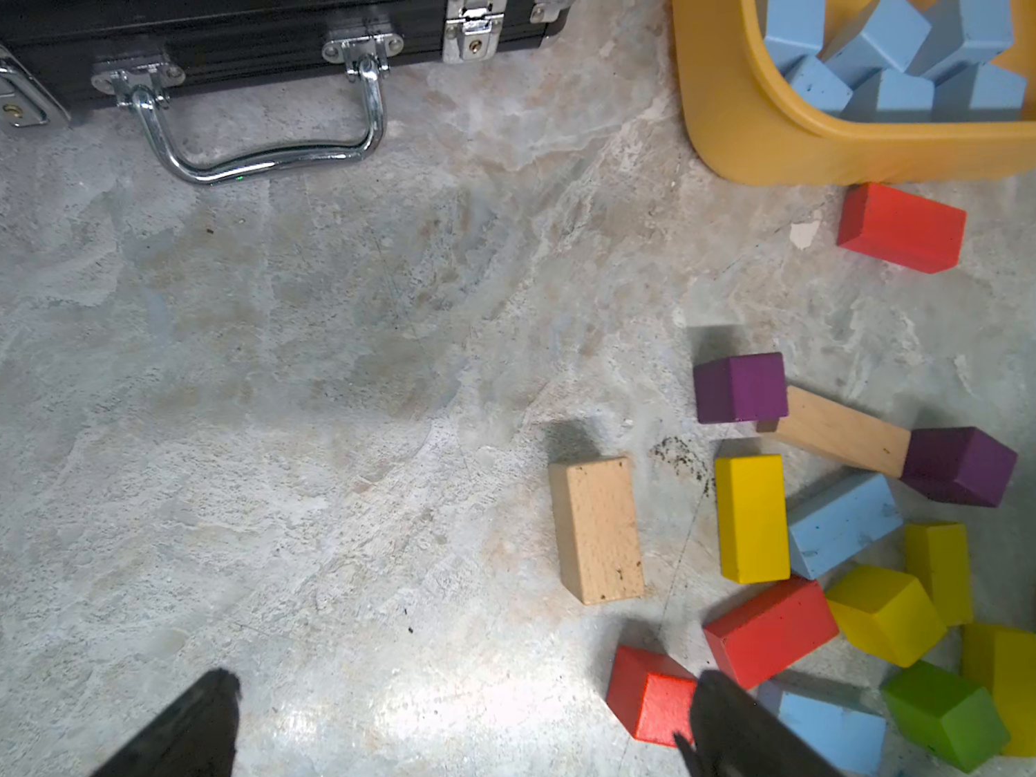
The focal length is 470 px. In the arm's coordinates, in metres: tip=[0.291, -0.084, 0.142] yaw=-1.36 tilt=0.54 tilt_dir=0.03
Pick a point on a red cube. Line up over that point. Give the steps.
Red cube: at (652, 697)
Where the gripper would land: (433, 549)
Error right in the picture ≈ 0.098 m
Error up in the picture ≈ -0.060 m
Picture right, in the arm's axes = (cos(yaw), sin(yaw)) = (cos(-1.36), sin(-1.36)) = (0.209, -0.978)
Picture up, in the arm's axes = (-sin(yaw), cos(yaw)) = (0.978, 0.209)
Move = error right × picture right + error up × picture up = 0.098 × (0.209, -0.978) + (-0.060) × (0.978, 0.209) = (-0.038, -0.108) m
Goal = tip + move = (0.291, -0.084) + (-0.038, -0.108) = (0.253, -0.192) m
Length of the move = √((-0.038)² + (-0.108)²) = 0.114 m
Already lined up (within 0.02 m)? 0.114 ≥ 0.02, so no
